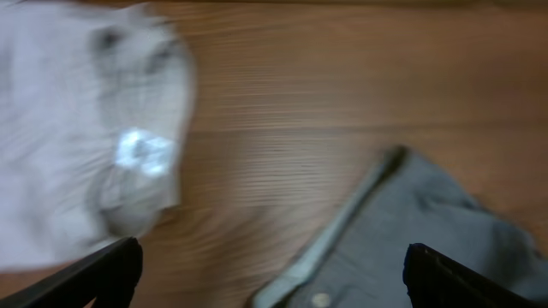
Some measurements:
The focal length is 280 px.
Going by the image alone, is the cream garment at column 98, row 86 on the right or the left of the stitched grey cloth at column 409, row 206?
Left.

For reaching the stitched grey cloth at column 409, row 206, does the cream garment at column 98, row 86 go up or down in the picture?
Down.

